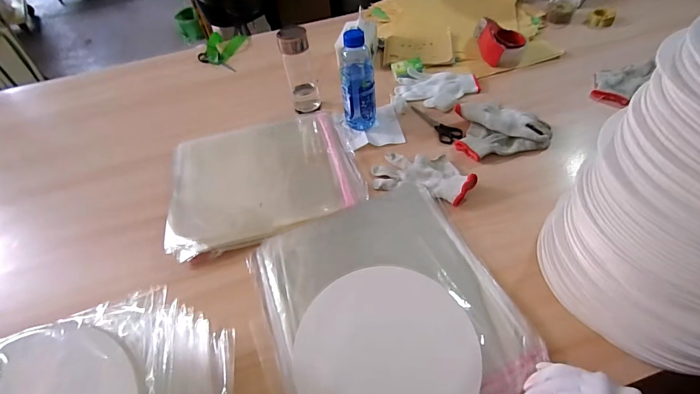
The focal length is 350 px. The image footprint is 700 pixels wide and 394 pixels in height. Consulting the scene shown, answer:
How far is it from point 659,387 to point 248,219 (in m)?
0.995

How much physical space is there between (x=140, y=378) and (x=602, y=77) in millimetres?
1031

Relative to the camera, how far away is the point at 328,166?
70.0 centimetres

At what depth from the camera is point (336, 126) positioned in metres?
0.791

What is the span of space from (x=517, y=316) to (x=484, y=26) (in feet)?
2.547

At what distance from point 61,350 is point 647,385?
1.131 m

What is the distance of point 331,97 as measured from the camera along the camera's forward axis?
0.892 m

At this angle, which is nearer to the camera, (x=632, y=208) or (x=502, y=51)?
(x=632, y=208)

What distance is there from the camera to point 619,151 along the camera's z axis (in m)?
0.378

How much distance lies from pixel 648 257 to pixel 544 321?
17.2 cm

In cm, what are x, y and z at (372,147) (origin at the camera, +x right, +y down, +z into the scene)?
(4.7, -10.5, 75.1)

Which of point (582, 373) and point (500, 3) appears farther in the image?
point (500, 3)

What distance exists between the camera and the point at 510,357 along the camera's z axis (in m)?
0.449

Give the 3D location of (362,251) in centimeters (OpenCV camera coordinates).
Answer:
(2.1, 9.0, 58.6)

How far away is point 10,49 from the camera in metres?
1.952

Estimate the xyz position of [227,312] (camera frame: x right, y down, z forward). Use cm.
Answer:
(-18.4, 17.4, 53.3)

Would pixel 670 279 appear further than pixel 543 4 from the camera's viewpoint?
No

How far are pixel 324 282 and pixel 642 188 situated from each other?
0.414 m

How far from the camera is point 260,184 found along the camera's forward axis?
68.9cm

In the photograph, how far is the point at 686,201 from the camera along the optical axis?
1.032 ft

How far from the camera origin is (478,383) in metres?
0.432

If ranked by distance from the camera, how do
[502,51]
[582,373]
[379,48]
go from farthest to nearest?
[379,48] > [502,51] > [582,373]

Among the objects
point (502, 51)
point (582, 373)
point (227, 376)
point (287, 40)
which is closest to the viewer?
point (582, 373)
